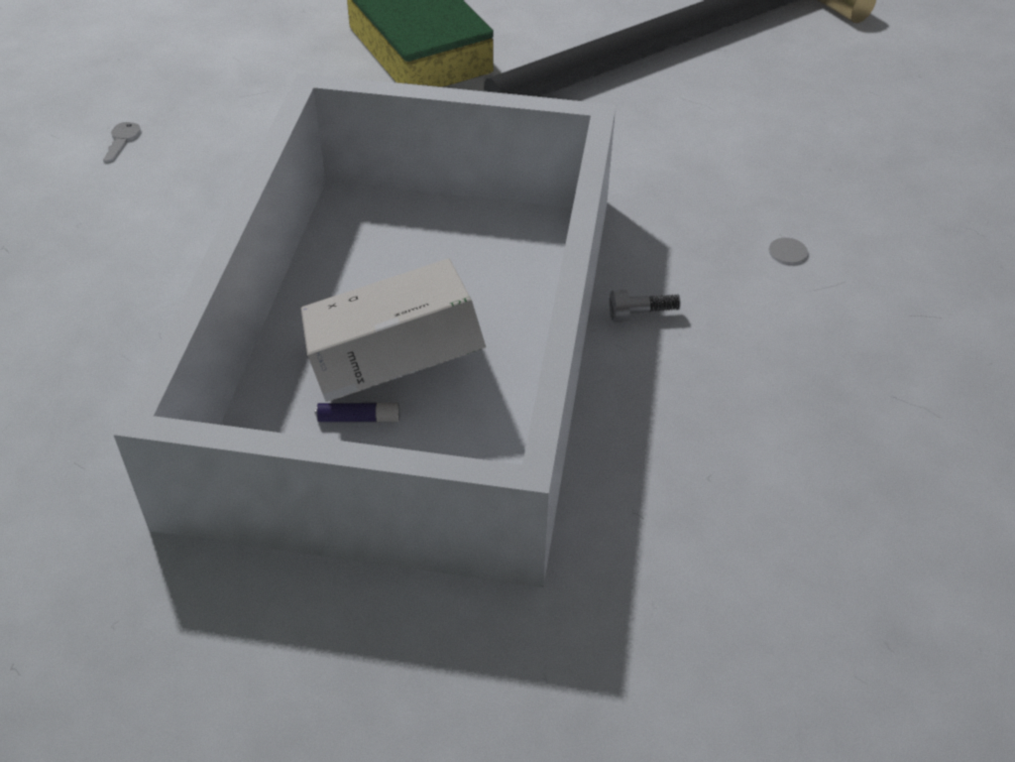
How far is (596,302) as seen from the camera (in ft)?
2.307

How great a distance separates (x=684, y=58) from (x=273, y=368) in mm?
423

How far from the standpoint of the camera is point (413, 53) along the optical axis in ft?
2.700

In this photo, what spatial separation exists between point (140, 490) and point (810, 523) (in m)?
0.332

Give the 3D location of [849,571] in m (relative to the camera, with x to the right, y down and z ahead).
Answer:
(0.168, 0.094, 0.574)

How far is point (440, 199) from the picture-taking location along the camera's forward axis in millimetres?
763

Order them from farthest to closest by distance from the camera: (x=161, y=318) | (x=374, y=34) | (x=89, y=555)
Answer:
(x=374, y=34), (x=161, y=318), (x=89, y=555)

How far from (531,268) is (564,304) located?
0.427 ft

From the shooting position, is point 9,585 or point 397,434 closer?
point 9,585

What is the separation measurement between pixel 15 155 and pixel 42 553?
1.118ft

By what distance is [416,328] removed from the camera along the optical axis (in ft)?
1.972

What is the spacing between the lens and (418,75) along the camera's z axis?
83.7 cm

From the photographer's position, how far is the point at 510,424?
63.3cm

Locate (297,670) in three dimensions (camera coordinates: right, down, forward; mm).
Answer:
(-96, 132, 535)

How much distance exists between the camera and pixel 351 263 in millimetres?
720

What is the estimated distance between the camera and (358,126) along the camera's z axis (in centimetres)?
73.9

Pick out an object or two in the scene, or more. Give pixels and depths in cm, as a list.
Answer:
- key (121, 138): 80.7 cm
- bolt (639, 304): 68.3 cm

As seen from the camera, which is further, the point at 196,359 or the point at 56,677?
the point at 196,359
